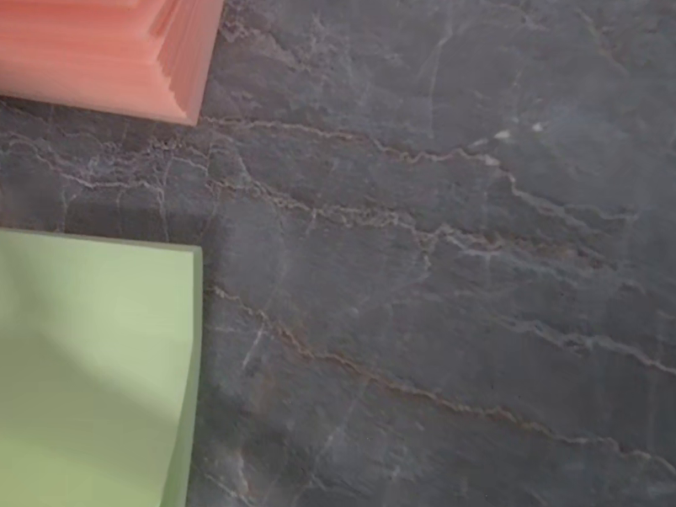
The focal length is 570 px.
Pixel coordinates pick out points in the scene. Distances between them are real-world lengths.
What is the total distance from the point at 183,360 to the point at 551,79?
0.328ft

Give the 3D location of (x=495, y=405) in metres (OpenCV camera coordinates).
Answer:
(0.031, 0.030, 0.132)

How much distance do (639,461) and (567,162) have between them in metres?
0.06

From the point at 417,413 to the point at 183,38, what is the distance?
9.3 cm

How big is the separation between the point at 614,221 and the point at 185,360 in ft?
0.31

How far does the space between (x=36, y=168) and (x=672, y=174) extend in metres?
0.15

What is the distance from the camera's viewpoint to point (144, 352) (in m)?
0.13

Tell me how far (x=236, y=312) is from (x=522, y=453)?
6.6 centimetres

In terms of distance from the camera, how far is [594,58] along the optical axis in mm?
139

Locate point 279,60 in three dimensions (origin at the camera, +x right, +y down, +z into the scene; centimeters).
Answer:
(-1.6, -4.5, 14.4)

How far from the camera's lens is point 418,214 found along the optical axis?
13.8 centimetres

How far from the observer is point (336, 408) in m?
0.13

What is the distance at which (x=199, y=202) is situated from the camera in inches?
5.54

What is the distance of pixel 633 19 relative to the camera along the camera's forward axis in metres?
0.14

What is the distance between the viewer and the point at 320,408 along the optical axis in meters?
0.13

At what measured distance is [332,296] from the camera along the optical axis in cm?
13.6

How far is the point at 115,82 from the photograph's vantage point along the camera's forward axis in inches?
4.82

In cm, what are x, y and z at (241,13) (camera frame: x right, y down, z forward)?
(-2.5, -5.8, 14.6)
